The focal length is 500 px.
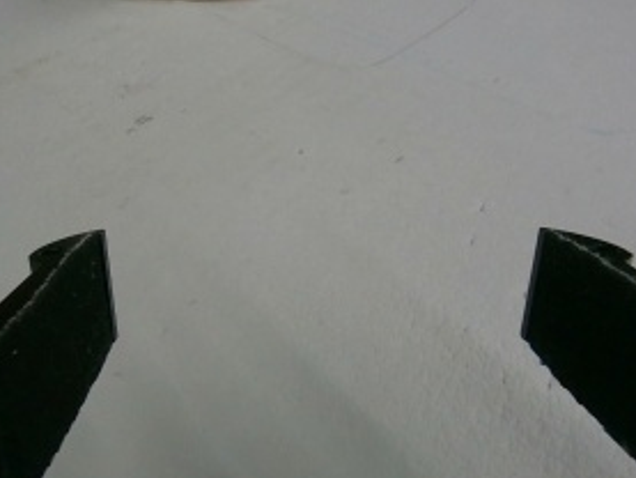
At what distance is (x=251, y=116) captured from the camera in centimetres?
24.7

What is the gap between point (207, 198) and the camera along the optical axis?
0.683ft

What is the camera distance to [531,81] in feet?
0.895

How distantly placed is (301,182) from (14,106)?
0.164 meters

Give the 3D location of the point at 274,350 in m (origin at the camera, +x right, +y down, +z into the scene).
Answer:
(-0.015, 0.036, 0.163)

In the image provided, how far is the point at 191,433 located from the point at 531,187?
0.166 m

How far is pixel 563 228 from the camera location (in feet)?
0.670

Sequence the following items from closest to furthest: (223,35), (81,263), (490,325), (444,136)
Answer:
(81,263)
(490,325)
(444,136)
(223,35)

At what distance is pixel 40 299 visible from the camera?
0.069 m

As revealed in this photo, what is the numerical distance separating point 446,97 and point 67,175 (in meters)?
0.189

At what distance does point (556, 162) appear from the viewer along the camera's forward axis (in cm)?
23.1

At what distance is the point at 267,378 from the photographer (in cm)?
15.7

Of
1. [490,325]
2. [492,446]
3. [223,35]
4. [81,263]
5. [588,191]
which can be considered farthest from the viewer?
[223,35]

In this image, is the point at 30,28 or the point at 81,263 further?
the point at 30,28

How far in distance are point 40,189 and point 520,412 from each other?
8.00 inches

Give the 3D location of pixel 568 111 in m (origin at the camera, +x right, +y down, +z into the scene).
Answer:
(0.121, -0.062, 0.256)

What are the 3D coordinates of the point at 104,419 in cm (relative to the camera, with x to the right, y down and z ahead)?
(-6.5, 5.5, 14.5)

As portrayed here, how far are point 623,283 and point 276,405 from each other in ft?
0.333

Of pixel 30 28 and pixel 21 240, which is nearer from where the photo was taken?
pixel 21 240

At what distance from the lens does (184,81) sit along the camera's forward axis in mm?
267

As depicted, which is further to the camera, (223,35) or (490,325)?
(223,35)

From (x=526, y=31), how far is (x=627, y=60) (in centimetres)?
5.6

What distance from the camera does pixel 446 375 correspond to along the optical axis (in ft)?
0.527
